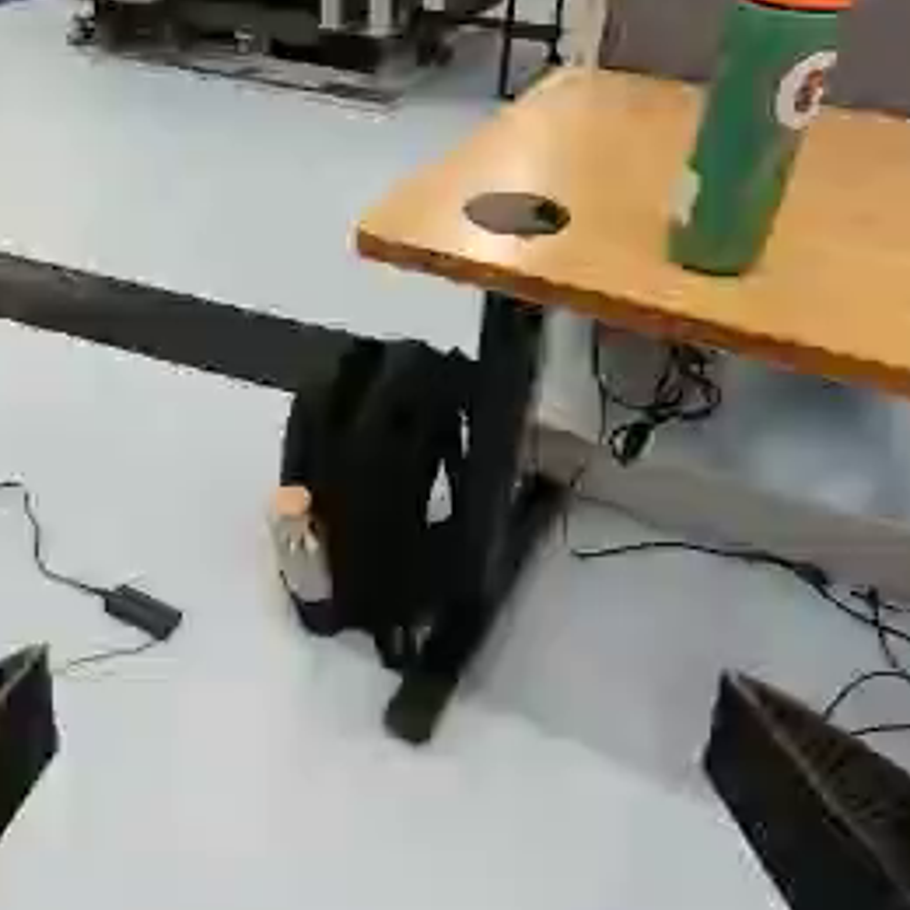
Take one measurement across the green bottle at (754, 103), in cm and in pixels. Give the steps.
Physical size: about 6.9 cm
Endpoints: (713, 91), (810, 120)
Size in the image = sqrt((810 - 713)^2 + (120 - 91)^2) = 101 px
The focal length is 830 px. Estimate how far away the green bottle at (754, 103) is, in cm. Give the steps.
Distance from the camera = focal length * physical size / size in the image = 830 * 6.9 / 101 = 56.7 cm
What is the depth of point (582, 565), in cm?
135.4
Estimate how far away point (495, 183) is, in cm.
76.6
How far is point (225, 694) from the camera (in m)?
1.155
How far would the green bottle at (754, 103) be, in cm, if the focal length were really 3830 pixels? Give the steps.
Distance from the camera = focal length * physical size / size in the image = 3830 * 6.9 / 101 = 261.7 cm
